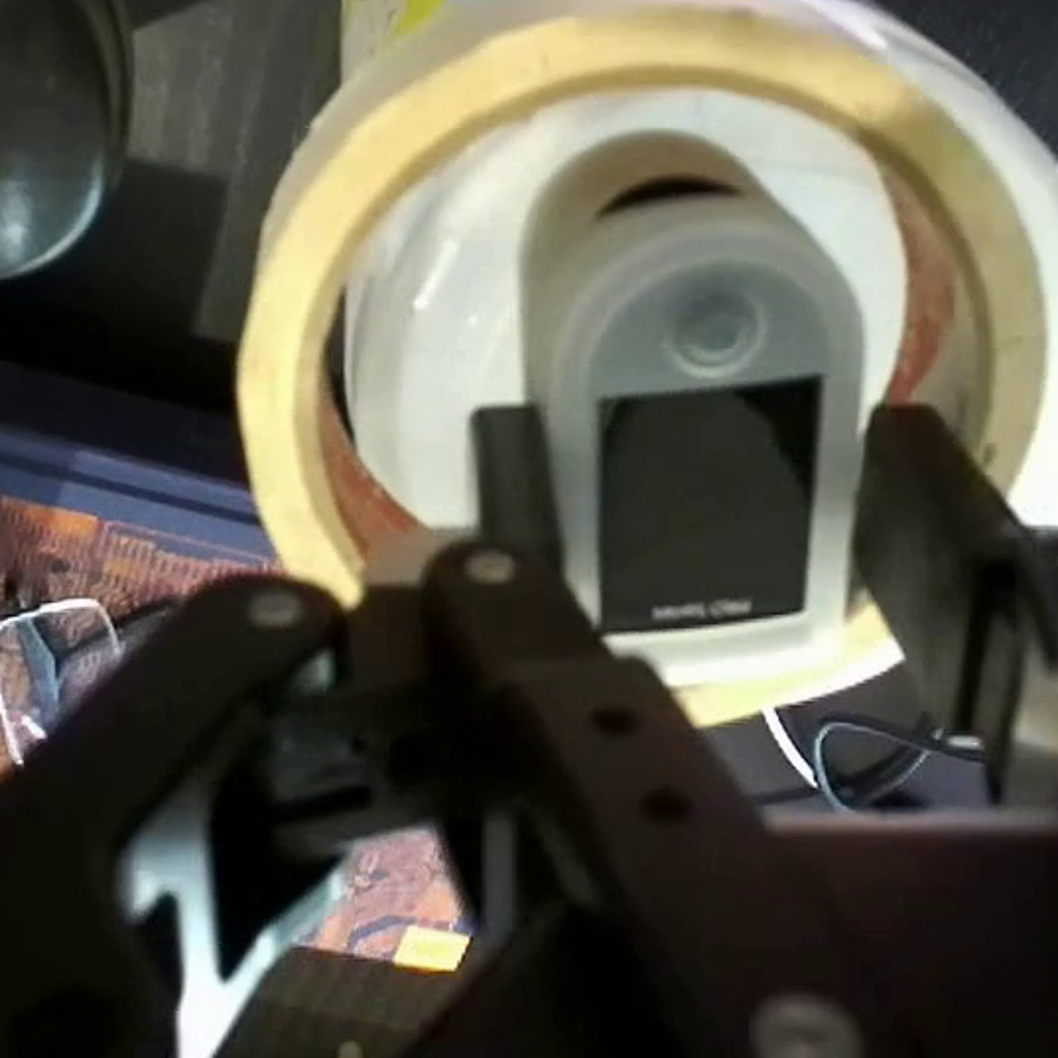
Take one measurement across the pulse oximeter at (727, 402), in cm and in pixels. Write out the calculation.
Real span ≈ 3.7 cm
Edges: (545, 439), (868, 375)
Span in the image = √((868 − 545)² + (439 − 375)²) = 329 px
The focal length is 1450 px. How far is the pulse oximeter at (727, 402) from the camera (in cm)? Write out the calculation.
Distance from the camera = focal length × real span / span in the image = 1450 × 3.7 / 329 = 16.3 cm
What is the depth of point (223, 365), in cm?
42.3
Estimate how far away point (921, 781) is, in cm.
51.4
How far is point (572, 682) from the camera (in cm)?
10.3
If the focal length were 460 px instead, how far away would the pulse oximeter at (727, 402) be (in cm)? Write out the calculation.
Distance from the camera = focal length × real span / span in the image = 460 × 3.7 / 329 = 5.2 cm
